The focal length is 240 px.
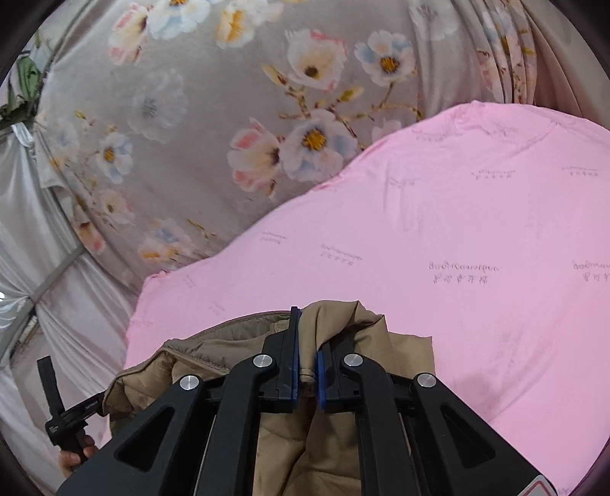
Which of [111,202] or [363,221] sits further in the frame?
[111,202]

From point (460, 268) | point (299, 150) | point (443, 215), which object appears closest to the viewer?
point (460, 268)

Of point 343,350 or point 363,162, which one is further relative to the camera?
point 363,162

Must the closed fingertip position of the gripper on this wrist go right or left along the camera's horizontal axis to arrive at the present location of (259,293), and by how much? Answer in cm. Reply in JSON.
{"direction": "left", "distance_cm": 9.6}

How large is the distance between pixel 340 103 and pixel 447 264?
19.78 inches

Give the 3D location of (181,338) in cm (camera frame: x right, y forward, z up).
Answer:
(-32.0, 51.4, -20.5)

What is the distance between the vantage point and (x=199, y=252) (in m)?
0.813

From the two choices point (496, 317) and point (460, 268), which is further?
point (460, 268)

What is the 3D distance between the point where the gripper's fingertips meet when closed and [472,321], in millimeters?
182

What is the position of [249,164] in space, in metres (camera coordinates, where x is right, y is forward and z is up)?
(-0.162, 0.620, 0.266)

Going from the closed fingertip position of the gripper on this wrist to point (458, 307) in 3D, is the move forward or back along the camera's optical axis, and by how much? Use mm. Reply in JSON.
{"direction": "forward", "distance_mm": 83}

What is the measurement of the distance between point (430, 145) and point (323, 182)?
0.336m

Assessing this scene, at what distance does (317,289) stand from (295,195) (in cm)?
42.0

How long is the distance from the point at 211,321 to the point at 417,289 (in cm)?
43.9

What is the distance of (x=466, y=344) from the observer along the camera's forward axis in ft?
0.587

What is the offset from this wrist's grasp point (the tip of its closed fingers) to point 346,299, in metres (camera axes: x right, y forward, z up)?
(0.054, 0.190, -0.021)

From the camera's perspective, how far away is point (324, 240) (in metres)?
0.466

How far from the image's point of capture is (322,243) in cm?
46.6

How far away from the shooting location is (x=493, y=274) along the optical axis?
20.5cm

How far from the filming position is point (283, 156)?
2.032ft

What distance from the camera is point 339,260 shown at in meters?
0.395

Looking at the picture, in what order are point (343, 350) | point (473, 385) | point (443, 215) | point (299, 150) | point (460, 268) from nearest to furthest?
point (343, 350), point (473, 385), point (460, 268), point (443, 215), point (299, 150)

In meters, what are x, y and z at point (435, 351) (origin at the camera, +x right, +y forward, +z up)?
(0.128, 0.196, -0.093)

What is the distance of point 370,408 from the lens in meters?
0.055

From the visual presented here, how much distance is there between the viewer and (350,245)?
40.8cm

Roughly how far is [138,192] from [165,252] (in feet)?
0.872

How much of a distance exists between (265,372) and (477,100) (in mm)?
799
